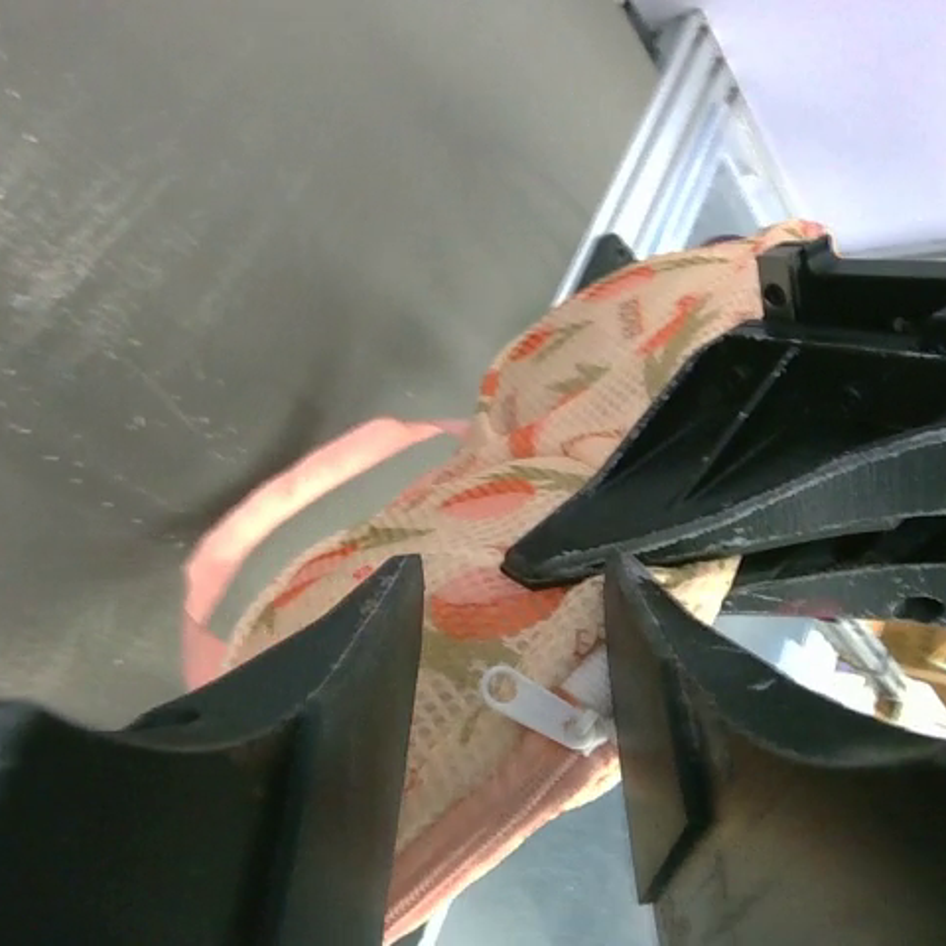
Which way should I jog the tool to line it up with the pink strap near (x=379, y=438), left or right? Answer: left
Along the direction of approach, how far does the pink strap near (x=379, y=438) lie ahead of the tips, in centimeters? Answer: 20.1 cm
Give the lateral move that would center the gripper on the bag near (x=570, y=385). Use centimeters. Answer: 1.9 cm to the right
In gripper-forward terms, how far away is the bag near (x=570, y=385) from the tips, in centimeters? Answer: 10.3 cm
